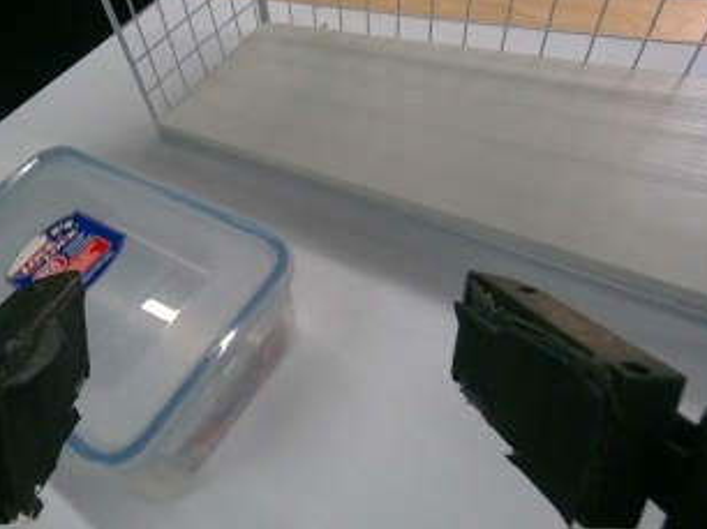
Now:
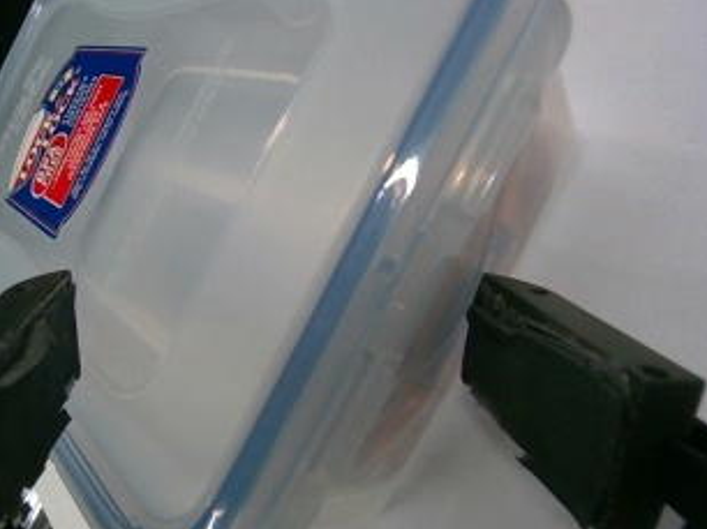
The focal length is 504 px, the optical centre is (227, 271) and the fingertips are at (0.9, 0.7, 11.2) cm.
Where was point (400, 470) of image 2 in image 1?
[196, 471]
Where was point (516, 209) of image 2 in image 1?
[270, 356]
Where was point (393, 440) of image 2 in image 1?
[199, 448]
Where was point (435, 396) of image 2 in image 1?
[221, 431]
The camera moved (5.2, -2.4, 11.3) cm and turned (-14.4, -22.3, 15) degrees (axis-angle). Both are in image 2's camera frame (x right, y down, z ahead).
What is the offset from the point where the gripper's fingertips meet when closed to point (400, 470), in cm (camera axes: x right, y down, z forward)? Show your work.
In image 1: (196, 471)
Lens distortion: small
Corrected for the turn = (196, 471) rotated by (14.4, 22.3, -15) degrees = (431, 319)
Parallax in y = 319 - 470 = -151 px
Pixels from centre = 319 - 271 = 48 px
Depth = (focal length * move down - pixels from centre * move ahead) / parallax = (504 * (-2.4) - 48 * 11.3) / (-151) = (-1209.6 - 542.4) / (-151) = -1752 / (-151) = 11.6 cm
Right of the camera = (x - centre x) * depth / focal length = (400 - 227) * 11.6 / 504 = 4.0 cm
Down from the camera = (y - centre y) * depth / focal length = (470 - 271) * 11.6 / 504 = 4.6 cm
From the fingertips = (right, down, depth) - fingertips = (4.0, 4.6, 11.6) - (0.9, 0.7, 11.2) = (3.1, 3.9, 0.4) cm
Between the fingers? no
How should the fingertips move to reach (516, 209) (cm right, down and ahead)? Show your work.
In image 1: (270, 356)
Lens distortion: small, but the parallax is too slight for a reliable depth
Depth: about 12.1 cm
Right of the camera = (x - centre x) * depth / focal length = (516 - 227) * 12.1 / 504 = 6.9 cm
Down from the camera = (y - centre y) * depth / focal length = (209 - 271) * 12.1 / 504 = -1.5 cm
From the fingertips = (right, down, depth) - fingertips = (6.9, -1.5, 12.1) - (0.9, 0.7, 11.2) = (6.0, -2.2, 0.9) cm
Between the fingers? no
